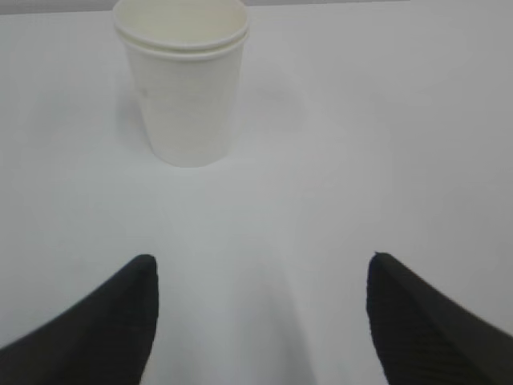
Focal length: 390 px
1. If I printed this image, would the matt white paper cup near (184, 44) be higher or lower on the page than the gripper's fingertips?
higher
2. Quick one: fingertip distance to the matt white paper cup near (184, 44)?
12.0 centimetres
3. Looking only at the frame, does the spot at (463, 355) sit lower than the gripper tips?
yes
